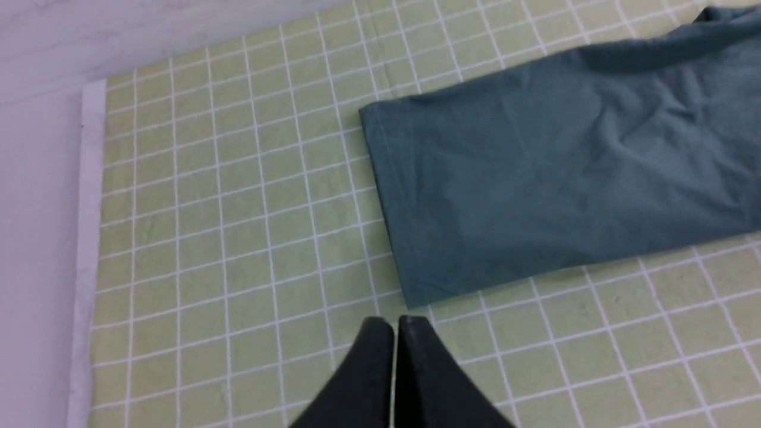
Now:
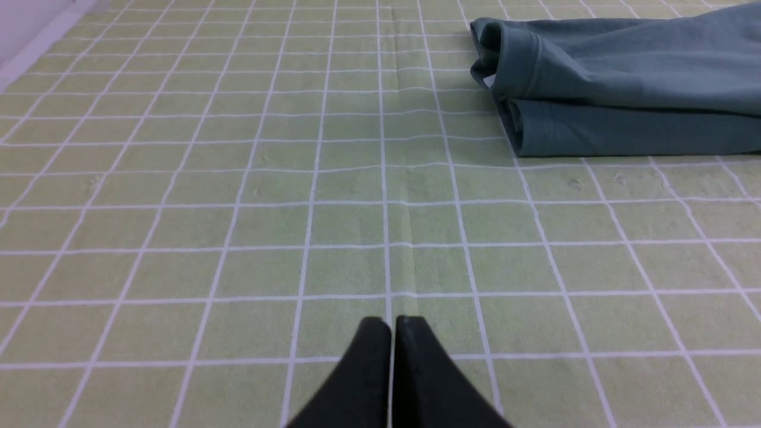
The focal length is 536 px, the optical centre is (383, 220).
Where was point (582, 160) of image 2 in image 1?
[586, 278]
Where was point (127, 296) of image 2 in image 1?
out of view
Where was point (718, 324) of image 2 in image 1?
out of view
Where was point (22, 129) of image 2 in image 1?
[137, 334]
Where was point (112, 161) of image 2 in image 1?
[226, 360]
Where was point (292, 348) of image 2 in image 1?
out of view
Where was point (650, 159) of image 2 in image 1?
[640, 266]
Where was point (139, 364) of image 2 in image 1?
out of view
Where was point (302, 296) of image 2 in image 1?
out of view
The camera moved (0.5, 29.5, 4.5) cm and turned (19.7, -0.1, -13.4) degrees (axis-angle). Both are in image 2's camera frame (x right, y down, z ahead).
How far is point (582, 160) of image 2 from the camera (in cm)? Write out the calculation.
In image 1: (586, 278)
Lens distortion: small
Corrected for the turn = (586, 278) rotated by (-19.7, 0.1, 13.4) degrees = (567, 533)
Disparity in y = 533 − 160 = 373 px
Pixels from centre = 533 − 220 = 313 px
Depth = (focal length × move down − pixels from centre × move ahead) ÷ disparity = (536 × 29.5 − 313 × 4.5) ÷ 373 = (15812 − 1408.5) ÷ 373 = 14403.5 ÷ 373 = 38.6 cm
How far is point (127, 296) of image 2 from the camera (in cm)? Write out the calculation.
In image 1: out of view, so can't triangulate
Estimated depth ≈ 29.0 cm
